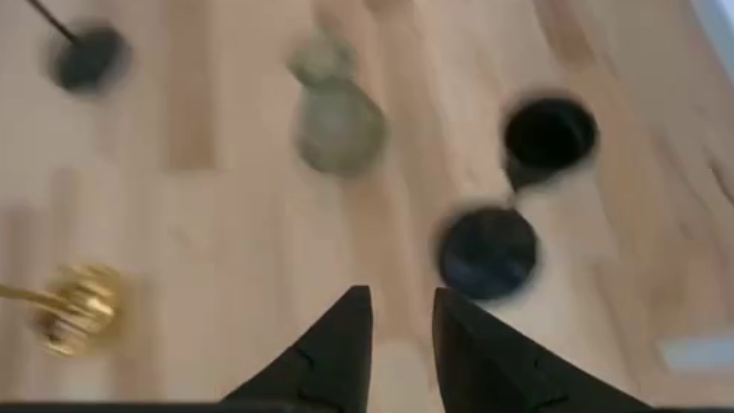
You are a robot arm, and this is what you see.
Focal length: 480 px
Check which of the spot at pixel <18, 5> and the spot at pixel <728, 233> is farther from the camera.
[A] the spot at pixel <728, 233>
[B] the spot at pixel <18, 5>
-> B
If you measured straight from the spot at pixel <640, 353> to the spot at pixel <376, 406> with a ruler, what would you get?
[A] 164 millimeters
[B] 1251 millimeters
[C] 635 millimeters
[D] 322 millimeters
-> A
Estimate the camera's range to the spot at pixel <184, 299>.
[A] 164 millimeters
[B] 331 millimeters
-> B
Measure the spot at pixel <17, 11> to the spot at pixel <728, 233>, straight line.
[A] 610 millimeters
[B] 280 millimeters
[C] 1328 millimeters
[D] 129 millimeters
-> A
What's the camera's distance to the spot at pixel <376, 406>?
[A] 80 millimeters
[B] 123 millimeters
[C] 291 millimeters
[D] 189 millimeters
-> C
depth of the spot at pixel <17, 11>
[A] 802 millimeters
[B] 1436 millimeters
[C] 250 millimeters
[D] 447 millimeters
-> D
